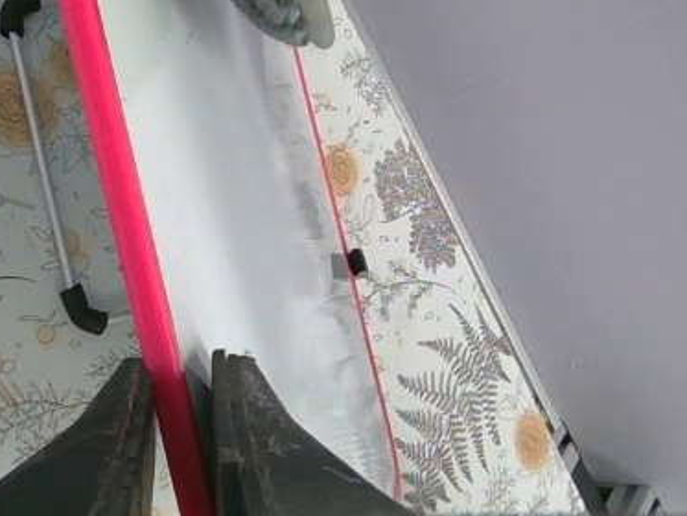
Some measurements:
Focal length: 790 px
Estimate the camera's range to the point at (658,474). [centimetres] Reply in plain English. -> From where the picture was taken, the point at (658,474) is about 67.6 centimetres away.
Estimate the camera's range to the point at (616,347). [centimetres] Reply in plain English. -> From where the picture was taken, the point at (616,347) is about 63.2 centimetres away.
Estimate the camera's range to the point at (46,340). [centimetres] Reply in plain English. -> From where the picture was taken, the point at (46,340) is about 32.8 centimetres away.
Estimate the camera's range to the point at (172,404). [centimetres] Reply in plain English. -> From where the picture was taken, the point at (172,404) is about 12.8 centimetres away.
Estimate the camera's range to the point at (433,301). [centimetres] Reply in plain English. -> From where the picture was taken, the point at (433,301) is about 52.3 centimetres away.
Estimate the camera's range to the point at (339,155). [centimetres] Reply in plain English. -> From where the picture was taken, the point at (339,155) is about 48.4 centimetres away.
